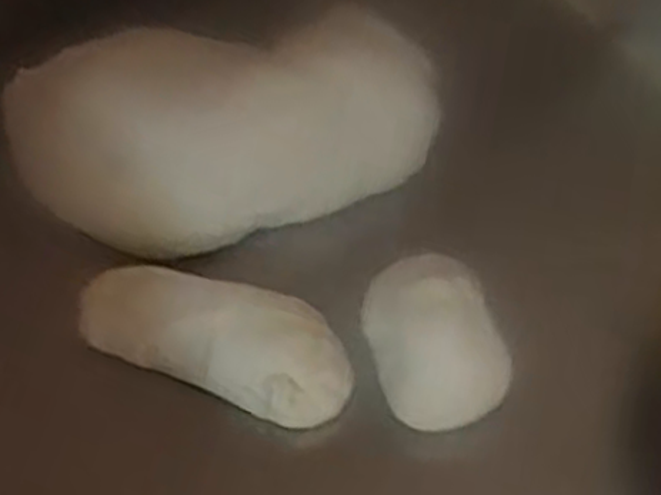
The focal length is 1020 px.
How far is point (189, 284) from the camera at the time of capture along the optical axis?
48.7 cm

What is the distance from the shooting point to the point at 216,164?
0.501 metres

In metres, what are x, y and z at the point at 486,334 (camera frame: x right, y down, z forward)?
(0.068, 0.038, 0.446)

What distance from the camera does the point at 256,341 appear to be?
469mm

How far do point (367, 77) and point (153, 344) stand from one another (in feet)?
0.560

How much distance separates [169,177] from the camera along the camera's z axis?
50.9 centimetres

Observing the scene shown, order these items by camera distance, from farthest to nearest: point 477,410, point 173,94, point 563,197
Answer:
point 563,197, point 173,94, point 477,410

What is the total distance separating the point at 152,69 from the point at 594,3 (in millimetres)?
293

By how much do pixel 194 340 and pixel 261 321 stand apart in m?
0.033

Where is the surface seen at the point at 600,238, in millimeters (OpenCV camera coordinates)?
(151, -5, 564)

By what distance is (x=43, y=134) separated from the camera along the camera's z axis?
21.34 inches

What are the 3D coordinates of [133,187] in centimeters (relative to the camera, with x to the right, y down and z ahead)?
(-9.8, -3.0, 52.1)

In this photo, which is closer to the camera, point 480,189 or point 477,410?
point 477,410

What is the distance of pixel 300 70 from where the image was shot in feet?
1.718

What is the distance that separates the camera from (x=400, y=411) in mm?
466

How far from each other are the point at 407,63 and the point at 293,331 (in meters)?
0.162

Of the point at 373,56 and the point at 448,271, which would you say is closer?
the point at 448,271

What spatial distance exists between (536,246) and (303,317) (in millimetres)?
163

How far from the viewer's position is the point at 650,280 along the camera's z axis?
53.5 centimetres

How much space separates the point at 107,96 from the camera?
0.517 meters

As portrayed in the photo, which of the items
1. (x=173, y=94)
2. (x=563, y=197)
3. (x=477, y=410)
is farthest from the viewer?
(x=563, y=197)

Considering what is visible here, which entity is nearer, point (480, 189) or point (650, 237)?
point (650, 237)

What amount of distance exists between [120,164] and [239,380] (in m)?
0.127
